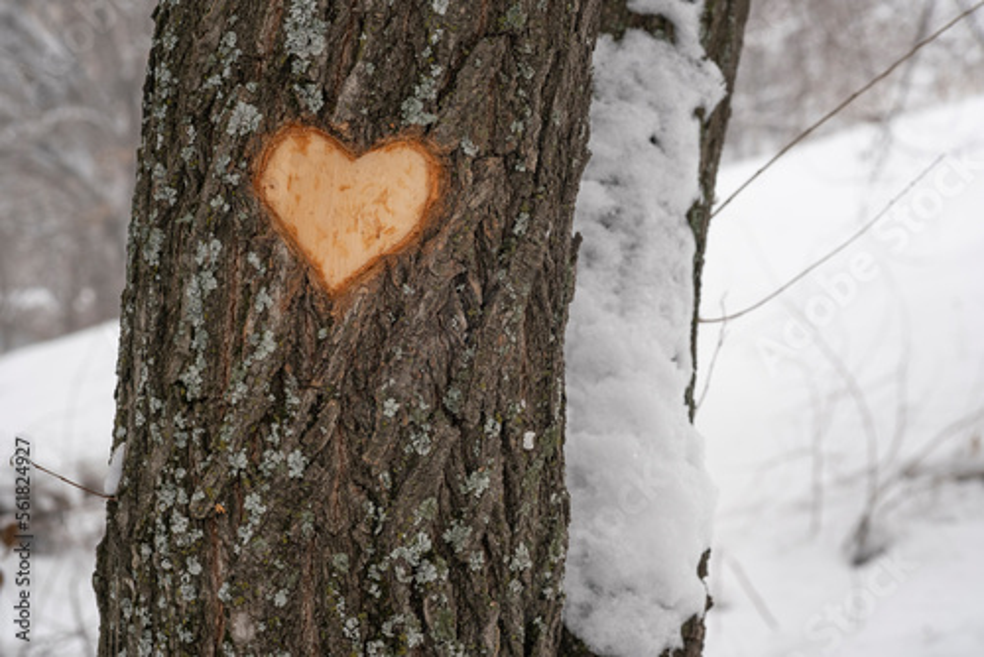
Tell me the distance between the camera and the carved heart shape. Roughly is fine.
Answer: 21 inches.
Report the depth value at the spot at pixel (250, 113). Roughly is fine.
Answer: 21 inches.
What depth would a depth sensor at the camera report for the thin wire-like branch at (833, 252)? Roughly is fine.
Answer: 29 inches.
Please report the distance between the lens and the spot at pixel (144, 441). Roughly is fine.
Answer: 23 inches.
